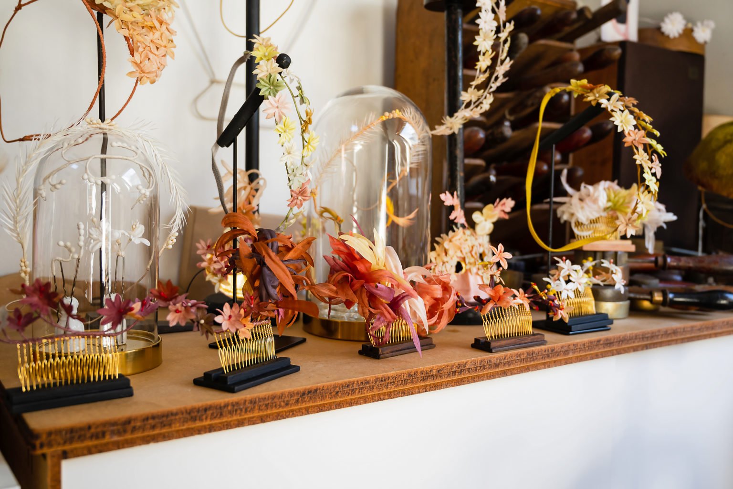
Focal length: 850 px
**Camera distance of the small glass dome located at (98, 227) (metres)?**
0.770m

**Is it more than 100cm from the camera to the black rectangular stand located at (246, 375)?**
nope

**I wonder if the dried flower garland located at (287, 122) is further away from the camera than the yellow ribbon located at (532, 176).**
nope

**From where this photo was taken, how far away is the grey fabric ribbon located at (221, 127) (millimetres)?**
796mm

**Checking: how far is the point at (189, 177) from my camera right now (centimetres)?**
108.9cm

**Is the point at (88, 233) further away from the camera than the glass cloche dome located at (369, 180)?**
nope

